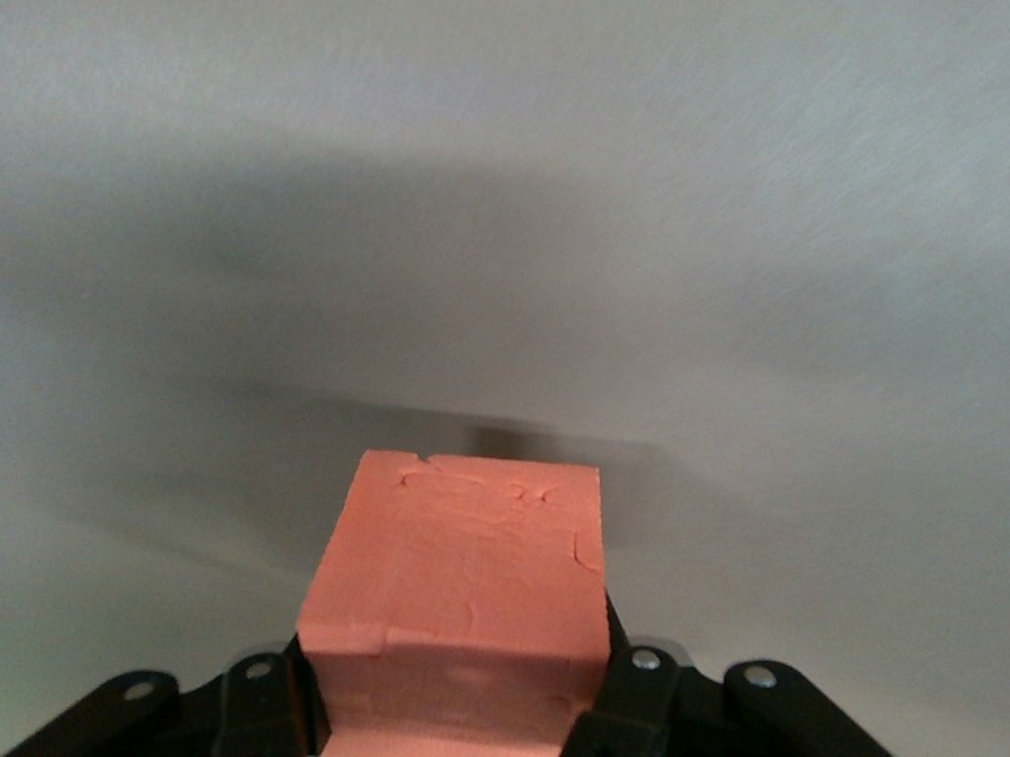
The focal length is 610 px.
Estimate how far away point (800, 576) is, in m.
0.198
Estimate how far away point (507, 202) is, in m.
0.177
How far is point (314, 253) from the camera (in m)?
0.190
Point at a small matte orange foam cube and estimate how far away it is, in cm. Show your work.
Position in the image: (453, 637)
Edge pixels: (305, 604), (605, 604)
Apparent size = 605 − 305 = 300 px
Real size ≈ 5.8 cm
Depth = focal length × real size / apparent size = 610 × 5.8 / 300 = 11.8 cm
